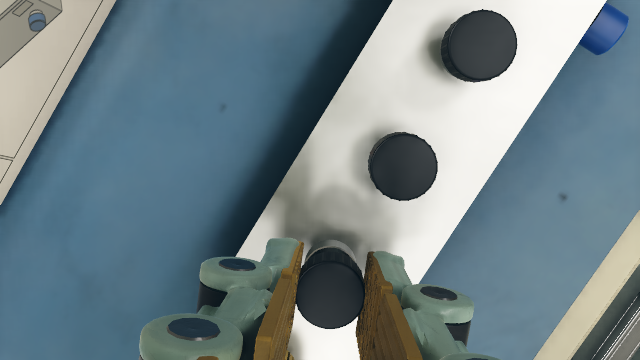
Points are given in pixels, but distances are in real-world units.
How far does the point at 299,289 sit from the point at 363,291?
0.023 meters

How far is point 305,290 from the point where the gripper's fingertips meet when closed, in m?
0.014

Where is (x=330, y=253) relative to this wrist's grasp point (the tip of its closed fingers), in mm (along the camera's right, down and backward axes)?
(1, -16, -21)

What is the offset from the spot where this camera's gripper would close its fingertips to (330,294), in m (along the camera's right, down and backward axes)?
(0.000, -0.003, -0.011)

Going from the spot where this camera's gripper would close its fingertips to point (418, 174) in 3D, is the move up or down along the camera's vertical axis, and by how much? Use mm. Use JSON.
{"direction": "up", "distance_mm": 45}

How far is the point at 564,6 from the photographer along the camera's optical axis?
23.3cm

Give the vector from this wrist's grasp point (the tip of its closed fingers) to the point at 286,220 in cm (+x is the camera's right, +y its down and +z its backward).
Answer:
(-1.7, -2.6, -5.1)

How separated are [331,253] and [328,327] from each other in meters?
0.026

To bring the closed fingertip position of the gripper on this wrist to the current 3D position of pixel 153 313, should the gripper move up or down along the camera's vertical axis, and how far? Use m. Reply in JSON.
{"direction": "down", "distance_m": 0.030}

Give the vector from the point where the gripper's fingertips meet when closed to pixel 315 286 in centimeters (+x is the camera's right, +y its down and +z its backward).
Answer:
(-0.5, -0.6, -1.1)

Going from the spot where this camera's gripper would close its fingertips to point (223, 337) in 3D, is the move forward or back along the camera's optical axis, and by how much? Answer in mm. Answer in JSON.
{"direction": "back", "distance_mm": 75}

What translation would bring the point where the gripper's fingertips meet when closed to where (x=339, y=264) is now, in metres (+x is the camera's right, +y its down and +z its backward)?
(0.004, -0.014, -0.010)

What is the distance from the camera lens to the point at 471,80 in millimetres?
214

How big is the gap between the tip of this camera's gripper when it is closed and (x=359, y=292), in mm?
15

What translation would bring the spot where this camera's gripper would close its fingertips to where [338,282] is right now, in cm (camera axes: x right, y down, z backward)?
(0.3, -0.7, -1.0)

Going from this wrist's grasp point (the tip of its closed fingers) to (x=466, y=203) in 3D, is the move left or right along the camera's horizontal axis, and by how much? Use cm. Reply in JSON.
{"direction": "right", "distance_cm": 5.8}

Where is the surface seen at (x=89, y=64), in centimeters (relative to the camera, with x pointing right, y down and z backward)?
(-11.9, -6.0, -30.3)

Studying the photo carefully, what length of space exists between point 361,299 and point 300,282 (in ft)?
0.073

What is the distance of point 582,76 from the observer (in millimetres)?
298

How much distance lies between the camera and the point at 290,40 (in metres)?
0.299
